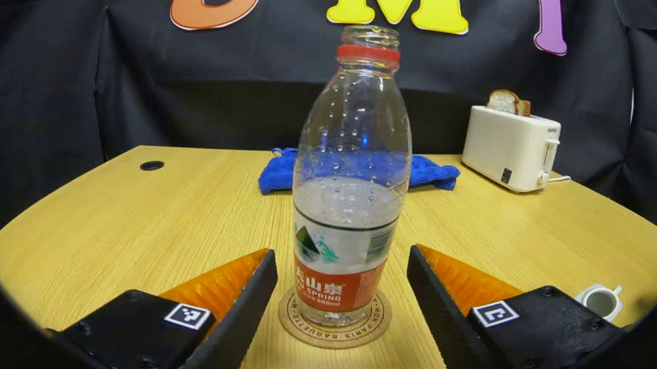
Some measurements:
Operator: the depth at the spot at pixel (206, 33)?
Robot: 42.7cm
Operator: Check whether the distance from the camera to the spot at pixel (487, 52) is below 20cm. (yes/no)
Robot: no
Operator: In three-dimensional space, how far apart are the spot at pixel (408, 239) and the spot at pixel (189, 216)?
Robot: 25.8cm
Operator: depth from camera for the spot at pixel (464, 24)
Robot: 41.2cm
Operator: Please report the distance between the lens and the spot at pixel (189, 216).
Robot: 28.7cm
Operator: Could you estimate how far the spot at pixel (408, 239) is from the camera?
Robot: 27.0cm
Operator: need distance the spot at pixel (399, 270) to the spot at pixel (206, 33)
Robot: 60.2cm
